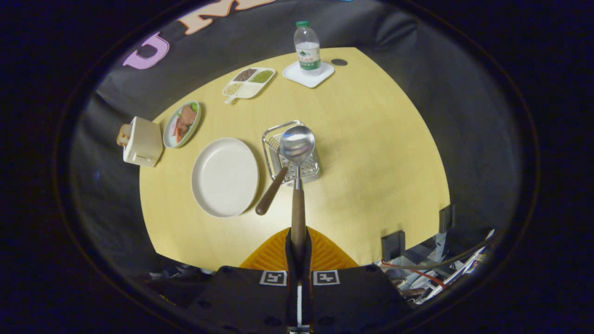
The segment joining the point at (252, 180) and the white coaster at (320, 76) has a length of 39.6 cm.
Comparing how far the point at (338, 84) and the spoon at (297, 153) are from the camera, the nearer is the spoon at (297, 153).
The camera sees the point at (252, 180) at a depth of 32.7 cm.
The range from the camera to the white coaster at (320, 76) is 37.1 cm.
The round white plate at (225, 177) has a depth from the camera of 34.5 cm.
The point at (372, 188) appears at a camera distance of 28.9 cm.
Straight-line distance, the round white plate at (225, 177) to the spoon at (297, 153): 25.2 cm.
